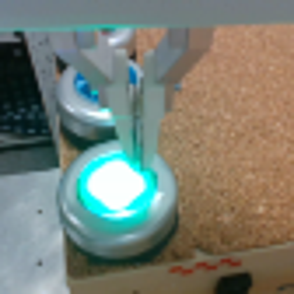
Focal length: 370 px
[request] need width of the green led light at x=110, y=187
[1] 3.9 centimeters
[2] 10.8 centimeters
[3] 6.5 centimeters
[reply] 1
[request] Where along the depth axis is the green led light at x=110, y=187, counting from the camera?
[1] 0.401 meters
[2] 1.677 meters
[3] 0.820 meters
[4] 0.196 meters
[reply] 4
